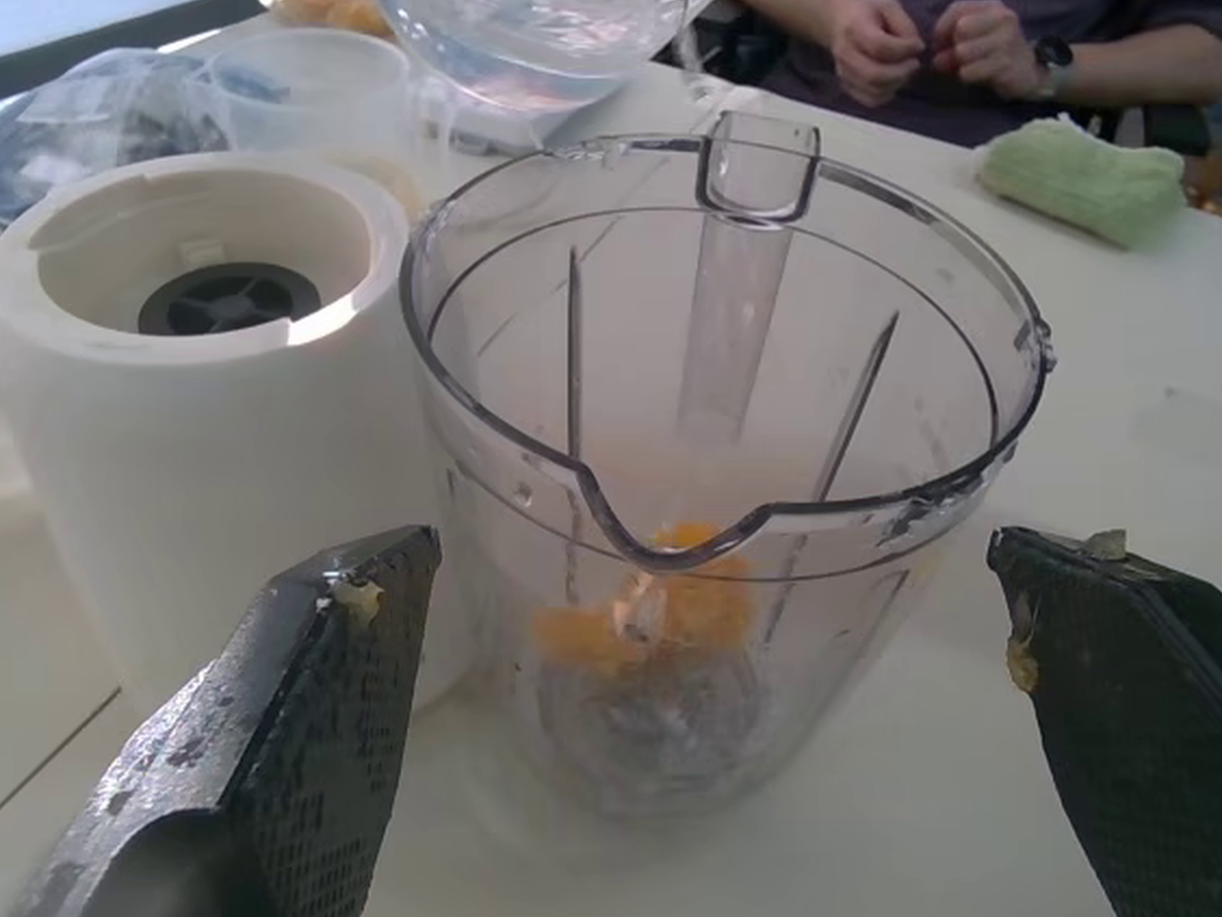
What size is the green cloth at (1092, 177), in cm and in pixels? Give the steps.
Actual size ≈ 13.2 cm
Opposite edges: (998, 138), (1178, 213)
Size in pixels = sqrt((1178 - 998)^2 + (213 - 138)^2) = 195 px
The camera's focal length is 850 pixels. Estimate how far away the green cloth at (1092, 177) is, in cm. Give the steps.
Distance from the camera = focal length * actual size / size in pixels = 850 * 13.2 / 195 = 57.5 cm
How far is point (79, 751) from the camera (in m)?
0.278
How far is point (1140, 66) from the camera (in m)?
0.912
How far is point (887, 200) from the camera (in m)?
0.204
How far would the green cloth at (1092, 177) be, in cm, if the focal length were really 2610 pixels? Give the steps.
Distance from the camera = focal length * actual size / size in pixels = 2610 * 13.2 / 195 = 176.7 cm
